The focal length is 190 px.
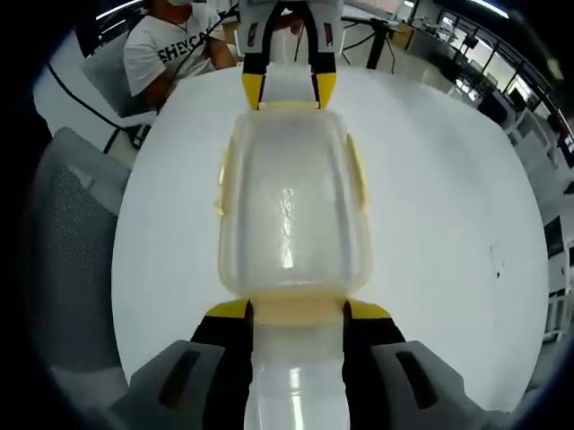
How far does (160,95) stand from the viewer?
0.376m

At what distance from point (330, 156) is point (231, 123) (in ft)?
0.494

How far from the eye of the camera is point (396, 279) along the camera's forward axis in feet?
0.562

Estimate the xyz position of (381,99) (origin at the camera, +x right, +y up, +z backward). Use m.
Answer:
(0.165, 0.223, -0.280)

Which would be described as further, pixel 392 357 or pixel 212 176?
pixel 212 176

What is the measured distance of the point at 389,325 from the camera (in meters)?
0.072

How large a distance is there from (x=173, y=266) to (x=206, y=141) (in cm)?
16.9

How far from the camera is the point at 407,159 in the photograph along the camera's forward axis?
0.228 meters

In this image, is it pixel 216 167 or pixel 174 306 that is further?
pixel 216 167

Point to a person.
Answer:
[175,45]

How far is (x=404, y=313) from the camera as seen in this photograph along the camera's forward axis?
158 millimetres

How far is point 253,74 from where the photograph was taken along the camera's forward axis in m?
0.138

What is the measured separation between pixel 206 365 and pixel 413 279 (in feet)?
0.672

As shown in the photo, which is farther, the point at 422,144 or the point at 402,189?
the point at 422,144

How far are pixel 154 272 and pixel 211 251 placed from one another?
8.0 cm

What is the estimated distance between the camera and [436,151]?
9.47 inches

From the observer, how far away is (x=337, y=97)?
27.1cm

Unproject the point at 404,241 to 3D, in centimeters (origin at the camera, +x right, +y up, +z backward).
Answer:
(12.3, -2.6, -18.6)
